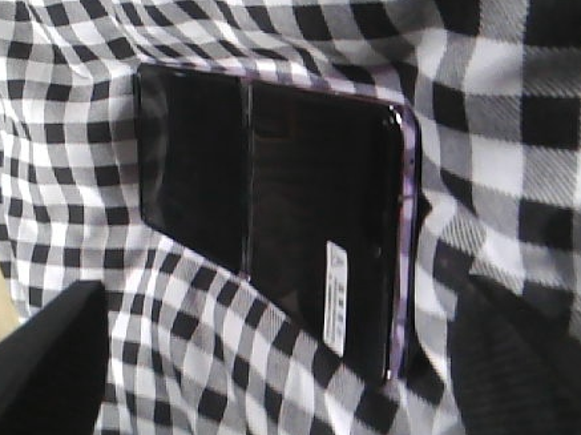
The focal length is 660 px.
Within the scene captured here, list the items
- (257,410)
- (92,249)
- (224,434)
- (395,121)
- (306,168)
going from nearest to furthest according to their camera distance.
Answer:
(395,121)
(306,168)
(257,410)
(224,434)
(92,249)

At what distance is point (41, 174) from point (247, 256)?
0.13 m

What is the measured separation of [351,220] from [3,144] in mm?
242

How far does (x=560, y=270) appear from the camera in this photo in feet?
0.43

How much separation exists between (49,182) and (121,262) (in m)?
0.05

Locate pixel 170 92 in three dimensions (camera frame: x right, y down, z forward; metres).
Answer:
(-0.048, -0.051, 0.263)

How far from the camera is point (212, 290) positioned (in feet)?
0.88

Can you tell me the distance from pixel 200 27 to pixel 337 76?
0.205 feet

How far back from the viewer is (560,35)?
0.11 meters

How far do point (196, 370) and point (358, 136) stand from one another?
0.13 meters

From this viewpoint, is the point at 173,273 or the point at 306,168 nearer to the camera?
the point at 306,168

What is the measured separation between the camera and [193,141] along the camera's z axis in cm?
25.5

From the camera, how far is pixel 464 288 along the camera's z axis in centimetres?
11.7

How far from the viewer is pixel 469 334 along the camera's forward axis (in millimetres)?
115

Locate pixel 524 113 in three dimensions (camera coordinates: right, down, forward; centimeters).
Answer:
(4.5, -2.0, 12.5)

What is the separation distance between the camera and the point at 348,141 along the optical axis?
0.18 m

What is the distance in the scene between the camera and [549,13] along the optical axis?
0.11 meters

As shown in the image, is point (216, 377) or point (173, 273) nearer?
point (216, 377)

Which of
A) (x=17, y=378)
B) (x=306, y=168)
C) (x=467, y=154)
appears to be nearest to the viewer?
(x=17, y=378)

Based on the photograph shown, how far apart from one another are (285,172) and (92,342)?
10.8cm

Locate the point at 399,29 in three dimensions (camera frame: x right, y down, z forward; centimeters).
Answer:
(2.4, -4.1, 14.3)

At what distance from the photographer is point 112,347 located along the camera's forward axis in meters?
0.32

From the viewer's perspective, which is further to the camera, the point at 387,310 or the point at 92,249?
the point at 92,249
